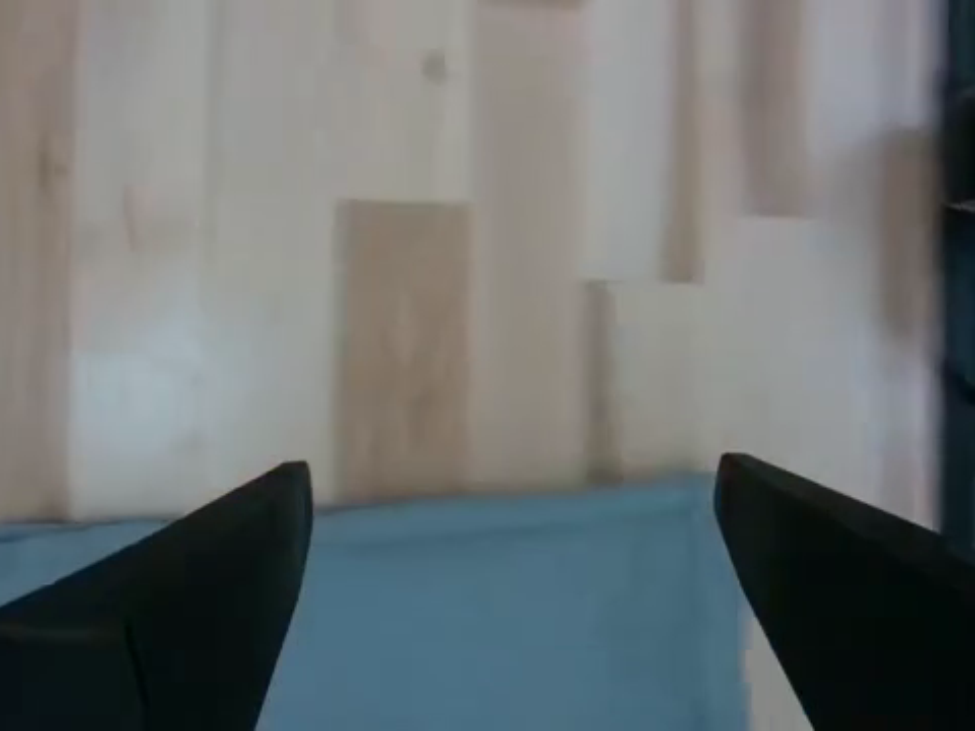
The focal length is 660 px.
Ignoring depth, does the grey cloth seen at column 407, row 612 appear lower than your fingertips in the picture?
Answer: Yes.
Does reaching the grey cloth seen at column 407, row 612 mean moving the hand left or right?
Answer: That's left.
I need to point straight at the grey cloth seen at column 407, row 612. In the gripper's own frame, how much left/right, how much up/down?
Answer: Move 25 millimetres to the left and 94 millimetres down.
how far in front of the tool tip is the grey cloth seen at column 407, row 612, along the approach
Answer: Roughly 81 millimetres ahead of the tips.
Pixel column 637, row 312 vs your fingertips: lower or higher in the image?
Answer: Pixel column 637, row 312 is higher in the image.
